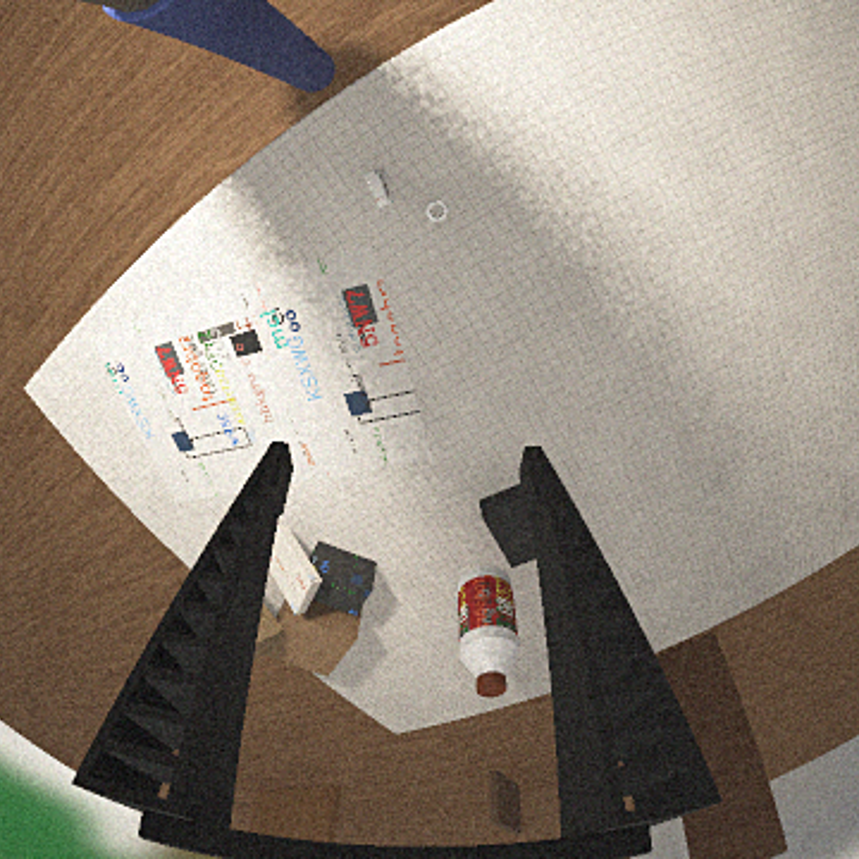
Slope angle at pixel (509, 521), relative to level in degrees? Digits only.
1
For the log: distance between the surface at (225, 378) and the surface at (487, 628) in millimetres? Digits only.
355
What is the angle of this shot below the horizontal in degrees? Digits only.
60
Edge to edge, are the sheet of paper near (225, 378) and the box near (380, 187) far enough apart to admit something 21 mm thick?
yes
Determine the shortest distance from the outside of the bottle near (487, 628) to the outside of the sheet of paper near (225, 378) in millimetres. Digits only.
156
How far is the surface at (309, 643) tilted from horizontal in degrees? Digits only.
0
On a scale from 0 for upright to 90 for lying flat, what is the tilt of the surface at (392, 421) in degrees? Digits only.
90
